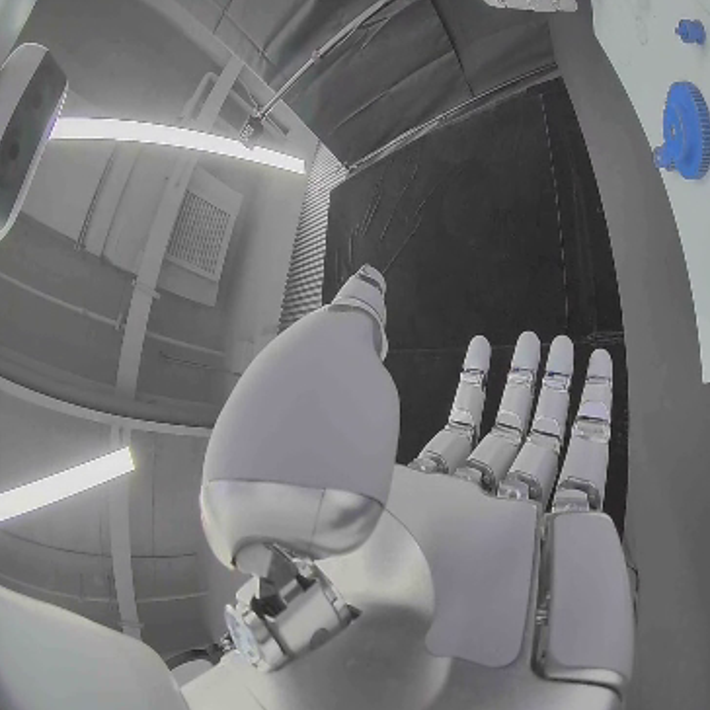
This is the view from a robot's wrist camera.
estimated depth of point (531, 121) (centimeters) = 62.4
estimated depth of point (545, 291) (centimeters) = 59.9
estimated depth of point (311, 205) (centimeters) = 183.3
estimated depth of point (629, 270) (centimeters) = 24.6
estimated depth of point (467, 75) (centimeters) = 77.8
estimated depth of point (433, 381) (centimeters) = 84.8
